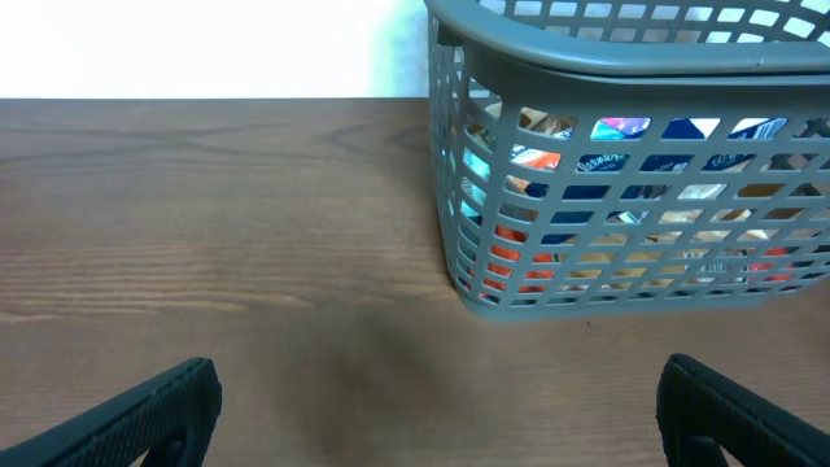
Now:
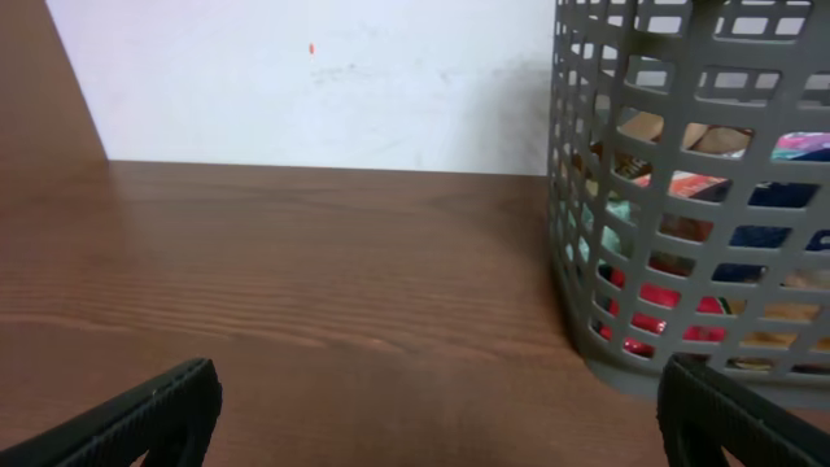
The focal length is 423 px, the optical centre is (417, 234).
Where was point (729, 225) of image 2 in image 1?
[549, 212]
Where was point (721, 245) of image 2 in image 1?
[545, 224]
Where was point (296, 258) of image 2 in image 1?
[199, 220]
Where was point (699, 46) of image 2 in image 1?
[514, 94]
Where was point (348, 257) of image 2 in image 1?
[251, 212]
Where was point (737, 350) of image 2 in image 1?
[564, 282]
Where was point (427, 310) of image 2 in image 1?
[332, 260]
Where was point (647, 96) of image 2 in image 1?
[484, 115]
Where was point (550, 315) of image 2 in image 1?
[438, 251]
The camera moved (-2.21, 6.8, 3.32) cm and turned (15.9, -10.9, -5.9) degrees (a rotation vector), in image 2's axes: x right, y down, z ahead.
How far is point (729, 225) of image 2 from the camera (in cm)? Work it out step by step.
Match in image 1: (549, 212)
Lens distortion: small
Without the rotation = (549, 212) rotated by (-15.9, 10.9, 5.9) degrees = (646, 355)
Shift in y = 355 - 225 = 130 px
Pixels from centre = 355 - 234 = 121 px
Depth = (focal length * move down - pixels from centre * move ahead) / shift = (423 * 6.8 - 121 * 3.32) / 130 = (2876.4 - 401.72) / 130 = 2474.68 / 130 = 19.0 cm
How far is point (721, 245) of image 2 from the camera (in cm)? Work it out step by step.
Match in image 1: (545, 224)
Lens distortion: small
Without the rotation = (545, 224) rotated by (-15.9, 10.9, 5.9) degrees = (641, 368)
Shift in y = 368 - 245 = 123 px
Pixels from centre = 368 - 234 = 134 px
Depth = (focal length * move down - pixels from centre * move ahead) / shift = (423 * 6.8 - 134 * 3.32) / 123 = (2876.4 - 444.88) / 123 = 2431.52 / 123 = 19.8 cm
